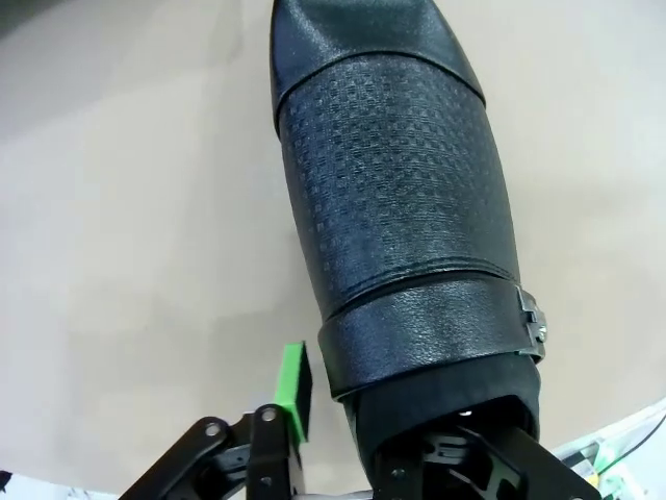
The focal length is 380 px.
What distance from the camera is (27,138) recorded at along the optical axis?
153 millimetres

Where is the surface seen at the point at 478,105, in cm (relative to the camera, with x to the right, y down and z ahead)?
(5.4, -5.7, 12.9)

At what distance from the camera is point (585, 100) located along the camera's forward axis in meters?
0.156

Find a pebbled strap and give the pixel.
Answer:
(427, 334)

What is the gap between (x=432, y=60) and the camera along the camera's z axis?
0.118 metres

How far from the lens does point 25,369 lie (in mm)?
196

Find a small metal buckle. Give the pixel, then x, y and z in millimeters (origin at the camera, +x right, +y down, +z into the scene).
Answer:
(531, 319), at (61, 20, 106)

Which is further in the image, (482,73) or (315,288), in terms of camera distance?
(482,73)

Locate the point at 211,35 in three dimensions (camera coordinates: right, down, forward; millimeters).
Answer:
(-56, -100, 145)

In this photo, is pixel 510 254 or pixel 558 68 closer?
pixel 510 254

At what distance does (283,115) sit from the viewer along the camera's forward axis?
12.7cm

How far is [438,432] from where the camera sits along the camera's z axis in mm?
89

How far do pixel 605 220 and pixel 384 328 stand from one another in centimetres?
16.2

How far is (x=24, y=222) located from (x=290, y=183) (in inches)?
6.71

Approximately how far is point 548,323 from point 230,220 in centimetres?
18.2

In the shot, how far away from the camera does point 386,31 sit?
0.115 m

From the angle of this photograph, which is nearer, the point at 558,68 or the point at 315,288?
the point at 315,288

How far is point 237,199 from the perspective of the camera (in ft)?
0.552

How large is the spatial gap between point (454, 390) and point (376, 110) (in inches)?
3.38
